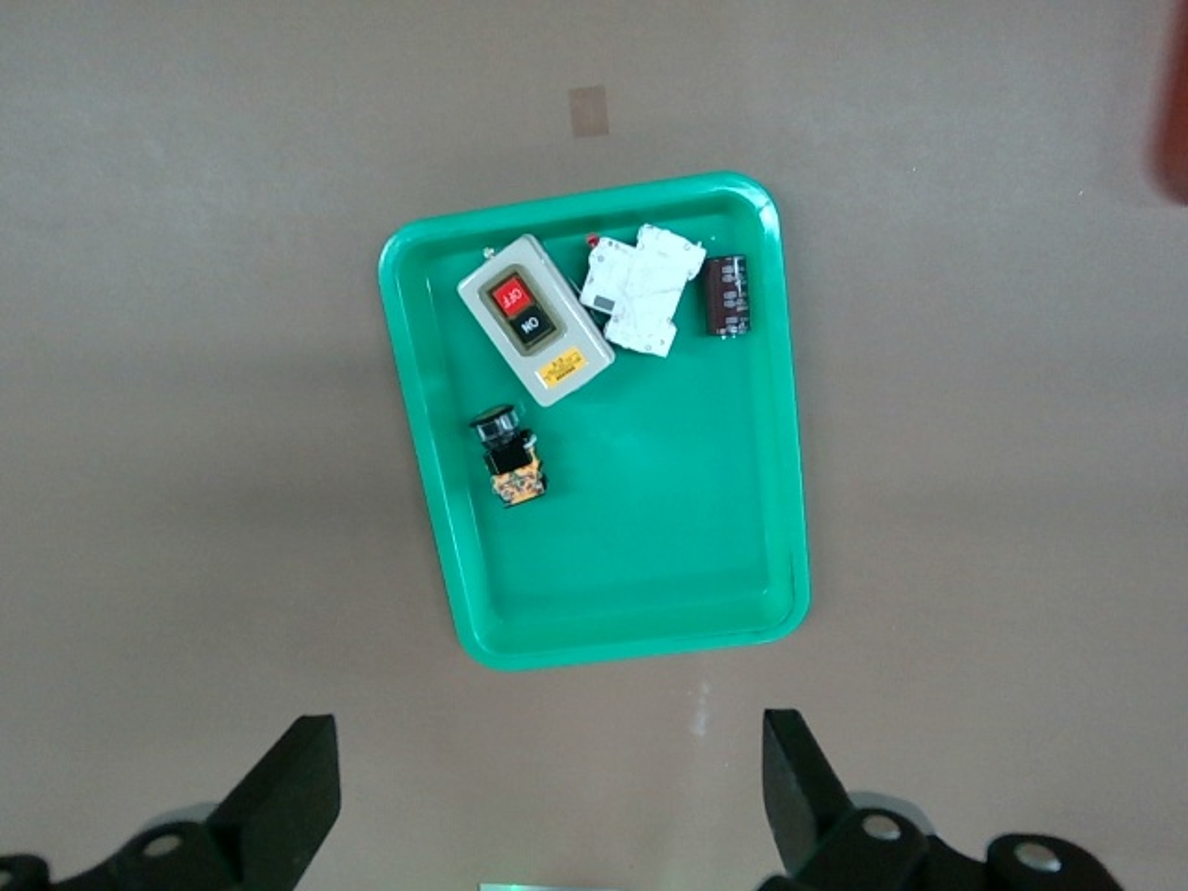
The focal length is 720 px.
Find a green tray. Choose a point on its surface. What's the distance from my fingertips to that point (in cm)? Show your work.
Where the fingertips would meet: at (554, 725), depth ≈ 16.4 cm
Green tray: at (665, 542), depth ≈ 54.1 cm
Forward = object depth - fingertip depth = 54.1 - 16.4 = 37.7 cm
Right of the fingertips ≈ 6.0 cm
Down from the fingertips ≈ 0.5 cm
Distance = √(forward² + right² + down²) = √(37.7² + 6.0² + 0.5²) = 38.2 cm
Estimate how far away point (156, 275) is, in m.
0.507
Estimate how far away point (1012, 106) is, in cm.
45.5
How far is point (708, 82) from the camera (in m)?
0.459
